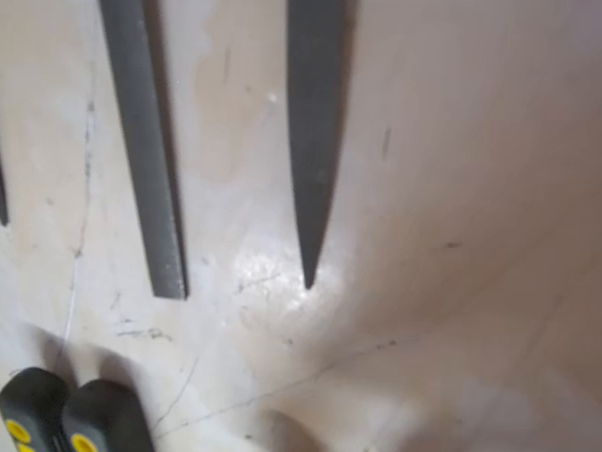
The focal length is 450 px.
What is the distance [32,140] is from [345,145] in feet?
0.22

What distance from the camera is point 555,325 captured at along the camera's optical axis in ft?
0.22

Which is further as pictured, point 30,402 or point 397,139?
point 30,402

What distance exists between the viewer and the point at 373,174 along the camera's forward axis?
69 millimetres

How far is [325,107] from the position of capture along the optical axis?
6.8 centimetres

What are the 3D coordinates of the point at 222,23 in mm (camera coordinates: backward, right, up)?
(-70, -12, 27)

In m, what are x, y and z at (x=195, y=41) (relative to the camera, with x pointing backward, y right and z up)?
(-0.073, -0.016, 0.026)

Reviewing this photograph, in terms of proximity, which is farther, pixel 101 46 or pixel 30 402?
pixel 30 402

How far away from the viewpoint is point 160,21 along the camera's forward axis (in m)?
0.07

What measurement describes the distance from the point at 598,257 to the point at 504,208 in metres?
0.01

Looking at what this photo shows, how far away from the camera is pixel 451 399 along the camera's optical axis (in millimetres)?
78

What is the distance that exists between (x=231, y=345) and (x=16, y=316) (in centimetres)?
7.1

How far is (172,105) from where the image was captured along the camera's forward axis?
0.256ft

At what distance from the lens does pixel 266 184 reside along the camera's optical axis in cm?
7.6

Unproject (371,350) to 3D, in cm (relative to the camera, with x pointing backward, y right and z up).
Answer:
(-8.0, 1.3, -2.1)

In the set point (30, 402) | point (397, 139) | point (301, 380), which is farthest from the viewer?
point (30, 402)

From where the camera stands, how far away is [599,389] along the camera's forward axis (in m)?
0.07

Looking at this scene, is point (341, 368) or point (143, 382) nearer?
point (341, 368)

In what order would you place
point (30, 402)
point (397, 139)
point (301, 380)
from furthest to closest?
1. point (30, 402)
2. point (301, 380)
3. point (397, 139)

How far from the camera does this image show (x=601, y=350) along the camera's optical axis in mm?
65

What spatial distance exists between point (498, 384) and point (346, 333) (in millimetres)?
27

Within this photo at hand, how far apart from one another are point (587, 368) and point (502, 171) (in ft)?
0.10
